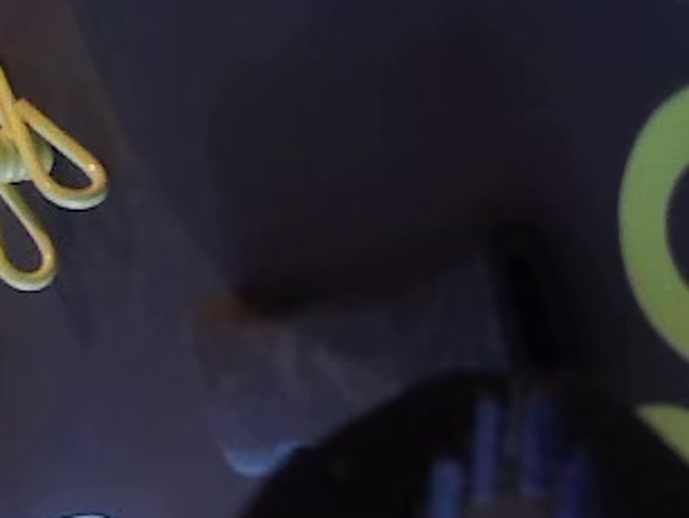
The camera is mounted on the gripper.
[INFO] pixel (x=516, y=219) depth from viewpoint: 13.7 centimetres
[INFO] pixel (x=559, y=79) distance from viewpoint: 12.3 centimetres
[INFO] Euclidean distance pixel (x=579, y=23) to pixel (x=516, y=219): 3.6 centimetres
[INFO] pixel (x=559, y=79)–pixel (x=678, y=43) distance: 2.0 centimetres
